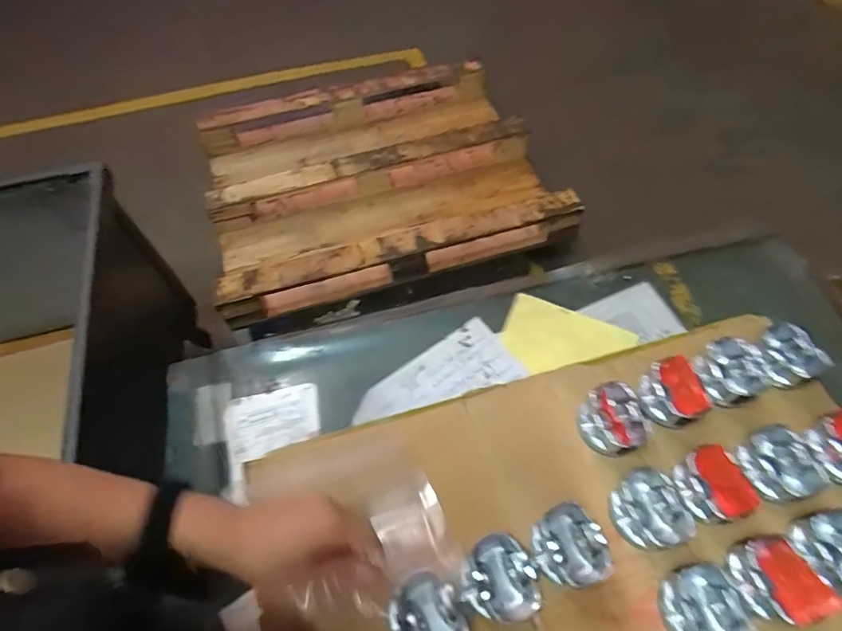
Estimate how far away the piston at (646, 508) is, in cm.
47.1
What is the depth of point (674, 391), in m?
0.506
